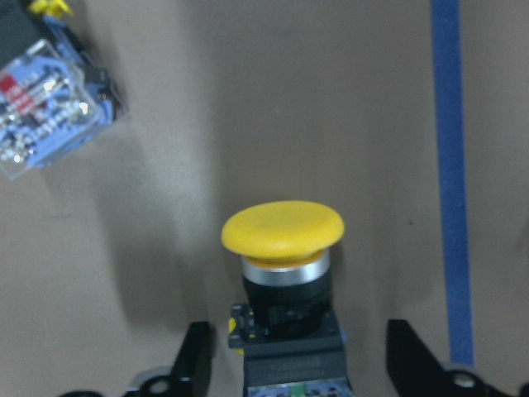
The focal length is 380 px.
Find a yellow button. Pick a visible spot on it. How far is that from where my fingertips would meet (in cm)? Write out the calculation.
Where the fingertips would meet: at (296, 337), depth ≈ 16.0 cm
Yellow button: at (279, 231), depth ≈ 11.7 cm
Ahead = object depth - fingertip depth = 11.7 - 16.0 = -4.3 cm
Right of the fingertips ≈ -0.8 cm
Down from the fingertips ≈ -4.8 cm
Distance = sqrt(ahead^2 + right^2 + down^2) = sqrt((-4.3)^2 + (-0.8)^2 + (-4.8)^2) = 6.5 cm
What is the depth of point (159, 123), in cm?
13.4
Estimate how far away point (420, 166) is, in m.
0.141
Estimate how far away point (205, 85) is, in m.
0.132
